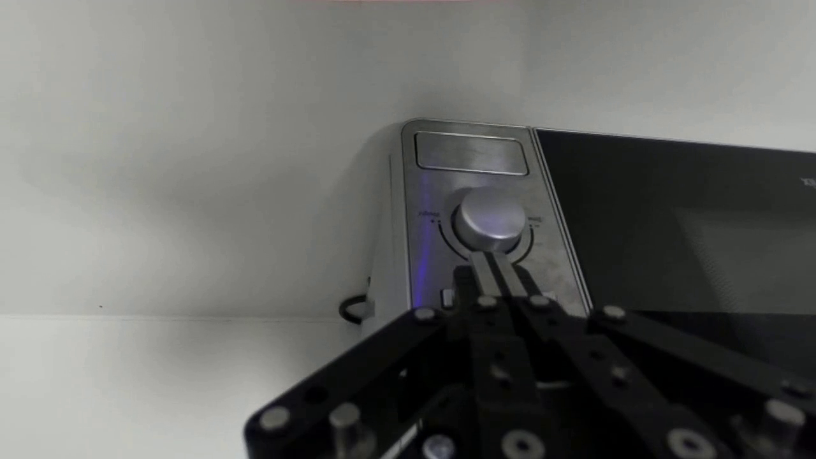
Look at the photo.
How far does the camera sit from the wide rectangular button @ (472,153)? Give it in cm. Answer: 23.1 cm.
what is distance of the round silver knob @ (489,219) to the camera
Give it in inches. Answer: 7.5 in.
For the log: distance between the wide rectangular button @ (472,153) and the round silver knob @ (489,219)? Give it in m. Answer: 0.053 m.
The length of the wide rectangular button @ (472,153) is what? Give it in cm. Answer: 5.8 cm.
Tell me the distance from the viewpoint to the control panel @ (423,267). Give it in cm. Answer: 18.5 cm.
